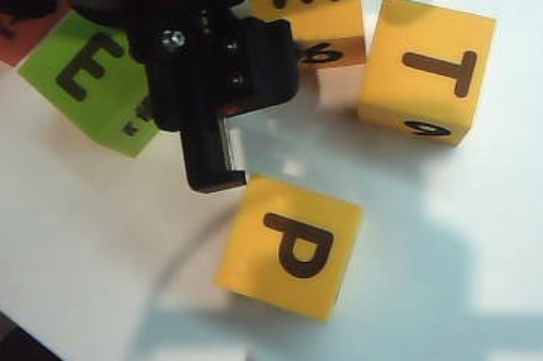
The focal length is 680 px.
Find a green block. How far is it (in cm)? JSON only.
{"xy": [83, 68], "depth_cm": 30.7}
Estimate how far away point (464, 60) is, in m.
0.297
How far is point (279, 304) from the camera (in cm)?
28.4
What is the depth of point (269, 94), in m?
0.226
